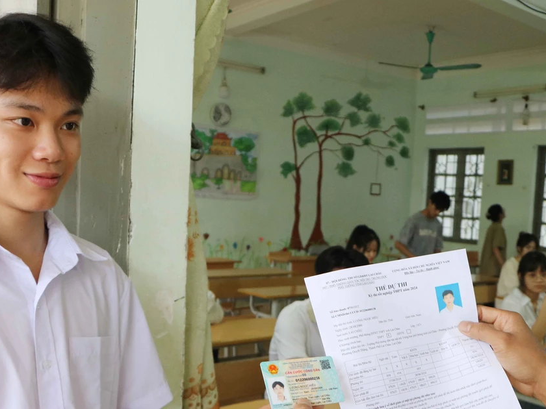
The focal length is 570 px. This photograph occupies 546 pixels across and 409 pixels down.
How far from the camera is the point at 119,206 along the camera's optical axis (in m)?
1.45

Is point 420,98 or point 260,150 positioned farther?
point 420,98

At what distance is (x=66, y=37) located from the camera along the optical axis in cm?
112

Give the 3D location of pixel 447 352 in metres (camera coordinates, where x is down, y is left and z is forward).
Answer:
(0.25, -0.29, 0.92)

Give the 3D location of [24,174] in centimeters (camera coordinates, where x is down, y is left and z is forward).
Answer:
(-5, 45, 106)

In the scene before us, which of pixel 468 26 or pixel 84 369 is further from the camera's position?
pixel 468 26

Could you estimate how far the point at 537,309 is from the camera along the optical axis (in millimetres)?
3751

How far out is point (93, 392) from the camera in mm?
1141

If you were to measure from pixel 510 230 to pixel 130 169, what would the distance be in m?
7.53

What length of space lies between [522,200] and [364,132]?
248 cm

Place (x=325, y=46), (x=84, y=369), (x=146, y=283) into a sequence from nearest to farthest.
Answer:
(x=84, y=369), (x=146, y=283), (x=325, y=46)

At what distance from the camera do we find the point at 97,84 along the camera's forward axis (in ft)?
4.56

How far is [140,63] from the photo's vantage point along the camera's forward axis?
4.72ft

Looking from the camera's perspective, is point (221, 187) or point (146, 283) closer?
point (146, 283)

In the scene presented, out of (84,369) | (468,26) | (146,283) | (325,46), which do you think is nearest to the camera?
(84,369)

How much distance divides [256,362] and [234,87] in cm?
509

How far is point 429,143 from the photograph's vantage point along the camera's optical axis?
895 centimetres

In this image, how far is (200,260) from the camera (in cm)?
159

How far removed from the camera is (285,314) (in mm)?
2774

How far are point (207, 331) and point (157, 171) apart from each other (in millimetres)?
480

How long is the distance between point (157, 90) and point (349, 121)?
7.02 meters

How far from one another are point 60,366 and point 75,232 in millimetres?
400

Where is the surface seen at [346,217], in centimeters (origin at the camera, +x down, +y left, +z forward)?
(20, -109, 835)
